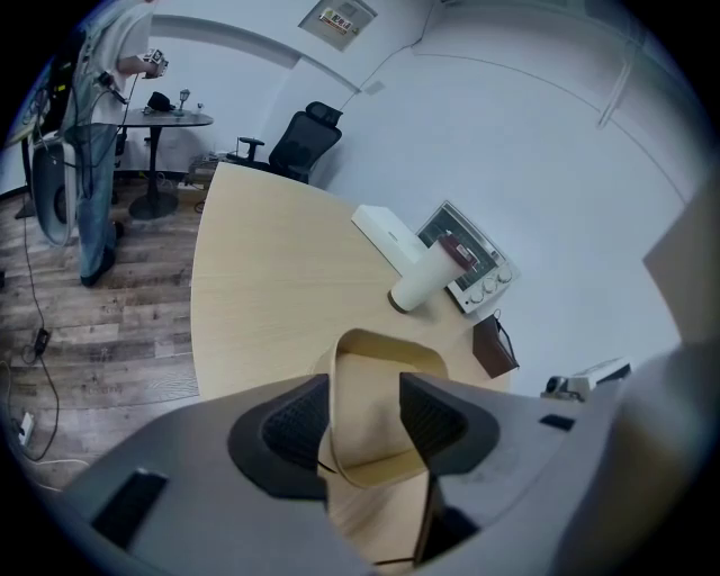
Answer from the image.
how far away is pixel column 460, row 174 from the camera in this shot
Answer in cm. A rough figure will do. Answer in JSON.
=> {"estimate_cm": 77}
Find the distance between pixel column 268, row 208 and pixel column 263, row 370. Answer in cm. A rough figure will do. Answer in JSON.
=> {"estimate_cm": 34}
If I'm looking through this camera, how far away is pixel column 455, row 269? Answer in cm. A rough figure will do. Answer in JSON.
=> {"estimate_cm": 28}
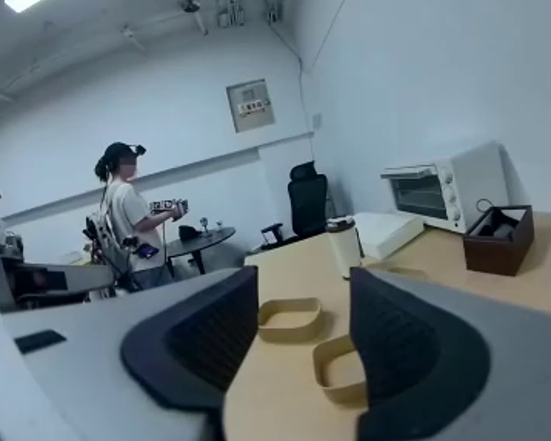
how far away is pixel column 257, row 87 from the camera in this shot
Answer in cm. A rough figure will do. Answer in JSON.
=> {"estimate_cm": 239}
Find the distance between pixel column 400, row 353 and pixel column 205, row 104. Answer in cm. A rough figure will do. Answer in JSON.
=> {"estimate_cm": 281}
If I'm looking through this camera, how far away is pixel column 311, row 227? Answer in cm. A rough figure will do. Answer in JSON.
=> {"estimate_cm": 206}
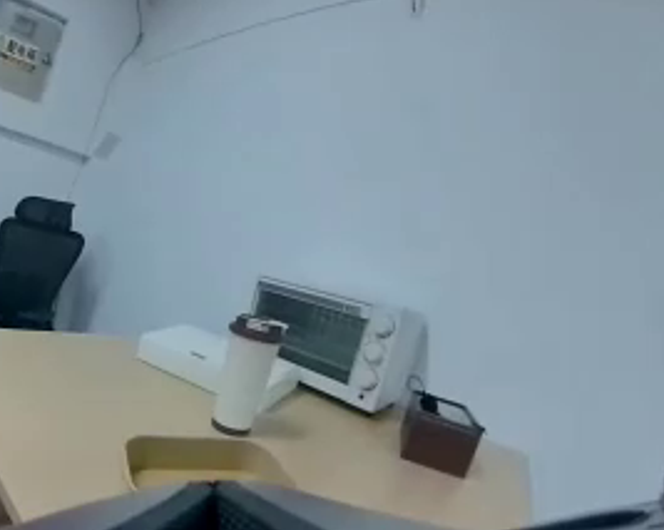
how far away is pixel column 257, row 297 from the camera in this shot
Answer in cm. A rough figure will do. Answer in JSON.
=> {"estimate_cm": 102}
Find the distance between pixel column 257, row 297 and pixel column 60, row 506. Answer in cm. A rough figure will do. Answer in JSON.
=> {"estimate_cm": 79}
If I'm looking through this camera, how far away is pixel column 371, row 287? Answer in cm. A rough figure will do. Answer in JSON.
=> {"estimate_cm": 119}
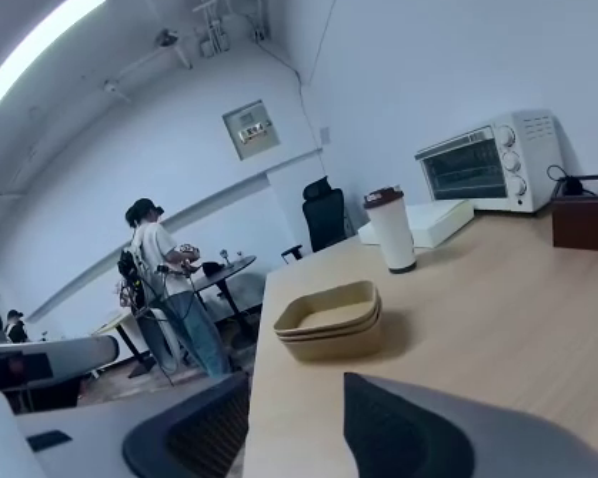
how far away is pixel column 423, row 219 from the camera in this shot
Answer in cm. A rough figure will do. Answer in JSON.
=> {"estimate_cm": 58}
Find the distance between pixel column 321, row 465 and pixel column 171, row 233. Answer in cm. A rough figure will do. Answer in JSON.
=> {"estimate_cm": 265}
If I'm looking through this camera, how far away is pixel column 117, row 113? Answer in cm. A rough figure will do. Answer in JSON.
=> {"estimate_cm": 203}
